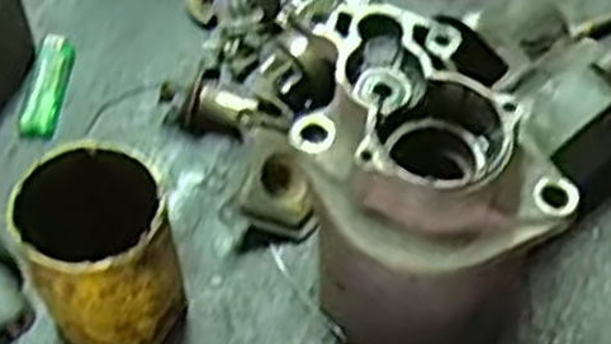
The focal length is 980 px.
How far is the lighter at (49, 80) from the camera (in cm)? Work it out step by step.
Edge pixels: (62, 35), (32, 140)
Physical size ≈ 7.2 cm
Apparent size = √((62 - 32)² + (140 - 35)²) = 109 px
Distance = focal length · physical size / apparent size = 980 · 7.2 / 109 = 64.7 cm
